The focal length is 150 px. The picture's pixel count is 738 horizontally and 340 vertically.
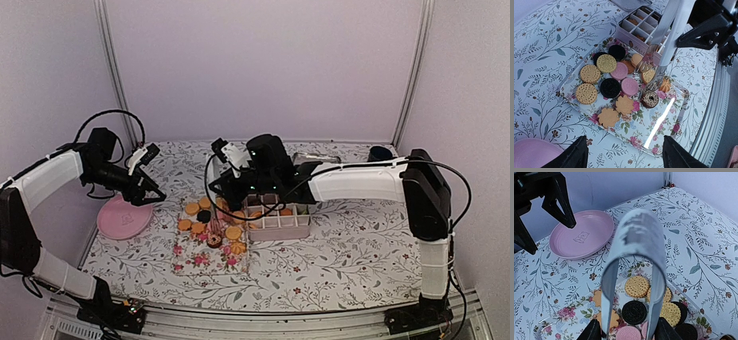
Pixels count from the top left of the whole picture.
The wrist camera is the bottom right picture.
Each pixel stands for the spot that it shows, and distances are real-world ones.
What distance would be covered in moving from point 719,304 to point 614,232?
32.3 cm

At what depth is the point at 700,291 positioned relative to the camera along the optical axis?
0.275 m

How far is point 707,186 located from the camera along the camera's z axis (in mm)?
439

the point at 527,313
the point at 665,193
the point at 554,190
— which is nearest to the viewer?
the point at 554,190

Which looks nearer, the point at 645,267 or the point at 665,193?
the point at 645,267

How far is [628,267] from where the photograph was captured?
0.339 m

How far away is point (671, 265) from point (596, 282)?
6.83 inches

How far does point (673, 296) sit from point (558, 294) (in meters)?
0.252

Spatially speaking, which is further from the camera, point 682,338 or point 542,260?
point 542,260

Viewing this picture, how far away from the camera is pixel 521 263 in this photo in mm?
387

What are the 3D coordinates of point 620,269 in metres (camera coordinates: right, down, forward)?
(-0.013, 0.031, 0.337)

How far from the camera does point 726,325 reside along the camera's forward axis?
221mm

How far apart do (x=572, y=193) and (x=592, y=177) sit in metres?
0.088

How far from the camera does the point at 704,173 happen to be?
1.375 feet

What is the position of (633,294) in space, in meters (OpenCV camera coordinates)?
(0.014, 0.074, 0.278)

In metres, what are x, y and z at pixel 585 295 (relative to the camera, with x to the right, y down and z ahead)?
(-0.082, 0.080, 0.285)

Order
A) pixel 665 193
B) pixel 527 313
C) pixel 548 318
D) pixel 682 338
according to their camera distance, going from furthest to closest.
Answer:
pixel 665 193 → pixel 527 313 → pixel 548 318 → pixel 682 338

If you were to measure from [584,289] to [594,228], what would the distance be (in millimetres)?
195

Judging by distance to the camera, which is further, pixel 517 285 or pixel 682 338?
pixel 517 285

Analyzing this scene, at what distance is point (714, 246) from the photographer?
341 millimetres

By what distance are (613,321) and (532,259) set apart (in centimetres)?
32.2

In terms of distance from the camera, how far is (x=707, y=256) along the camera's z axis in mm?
327

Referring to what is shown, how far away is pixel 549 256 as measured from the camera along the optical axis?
39.2cm
